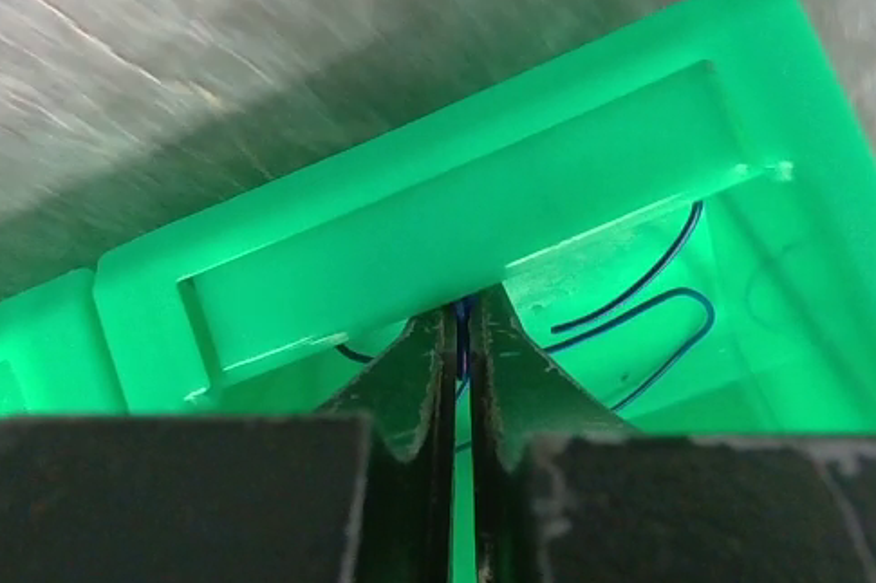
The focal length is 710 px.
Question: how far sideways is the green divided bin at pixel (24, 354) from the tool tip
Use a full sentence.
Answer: The lateral offset of the green divided bin at pixel (24, 354) from the gripper fingertips is 84 mm left.

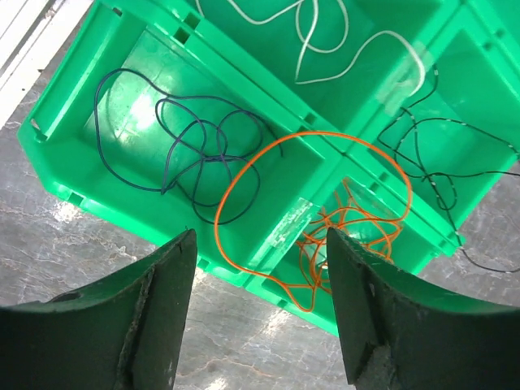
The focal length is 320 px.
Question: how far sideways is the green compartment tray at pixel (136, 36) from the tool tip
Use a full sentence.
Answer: The lateral offset of the green compartment tray at pixel (136, 36) from the gripper fingertips is 88 mm left.

